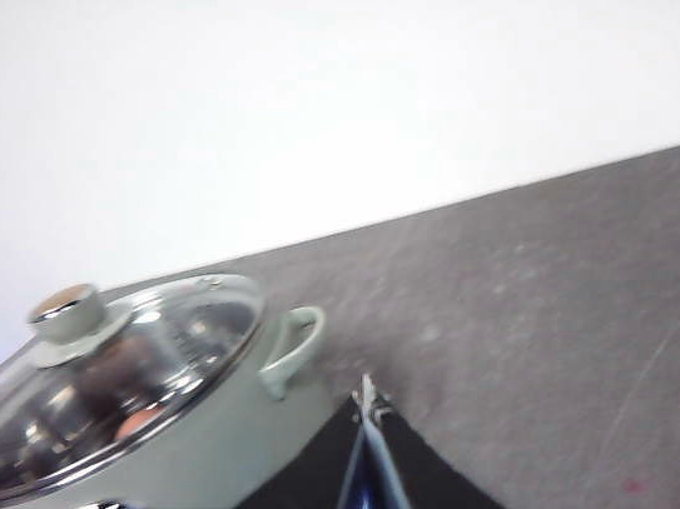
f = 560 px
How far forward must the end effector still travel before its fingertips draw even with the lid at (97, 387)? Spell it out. Twenty-eight centimetres
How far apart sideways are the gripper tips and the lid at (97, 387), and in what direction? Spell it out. Left twenty-one centimetres
